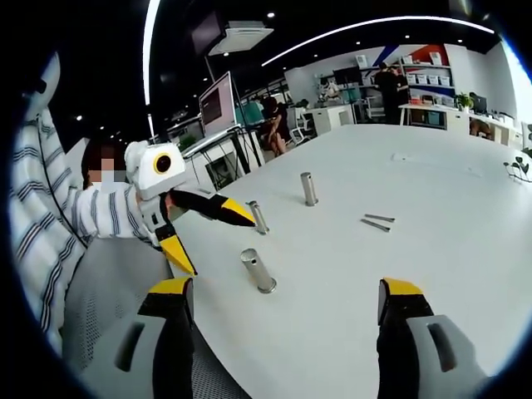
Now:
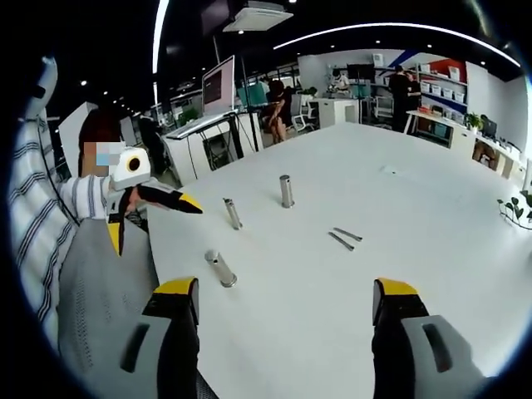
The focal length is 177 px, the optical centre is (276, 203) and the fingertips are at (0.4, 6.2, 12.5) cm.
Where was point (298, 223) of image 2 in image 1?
[325, 218]
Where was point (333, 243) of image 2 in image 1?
[367, 228]
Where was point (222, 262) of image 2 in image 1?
[260, 263]
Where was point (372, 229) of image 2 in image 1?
[400, 209]
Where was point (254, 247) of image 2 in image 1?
[287, 247]
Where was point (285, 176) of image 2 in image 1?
[306, 173]
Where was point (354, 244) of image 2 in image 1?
[389, 225]
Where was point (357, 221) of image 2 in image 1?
[384, 205]
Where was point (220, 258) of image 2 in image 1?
[258, 258]
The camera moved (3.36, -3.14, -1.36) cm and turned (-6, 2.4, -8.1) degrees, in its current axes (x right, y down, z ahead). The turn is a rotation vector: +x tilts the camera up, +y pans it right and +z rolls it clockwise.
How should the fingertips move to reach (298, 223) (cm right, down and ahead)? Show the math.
In image 1: (325, 218)
Lens distortion: too large to triangulate
Depth ~ 31.5 cm
Right of the camera = (x - centre x) * depth / focal length = (298 - 276) * 31.5 / 177 = 3.9 cm
Down from the camera = (y - centre y) * depth / focal length = (223 - 203) * 31.5 / 177 = 3.6 cm
Offset = (right, down, depth) - fingertips = (3.9, 3.6, 31.5) - (0.4, 6.2, 12.5) = (3.5, -2.6, 19.0) cm
Would closing now pinch that exact spot? no
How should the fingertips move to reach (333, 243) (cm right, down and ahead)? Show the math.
In image 1: (367, 228)
Lens distortion: too large to triangulate
Depth ~ 26.5 cm
Right of the camera ~ 8.9 cm
Down from the camera ~ 6.3 cm
Offset = (right, down, depth) - fingertips = (8.9, 6.3, 26.5) - (0.4, 6.2, 12.5) = (8.5, 0.1, 14.0) cm
Would closing now pinch that exact spot? no
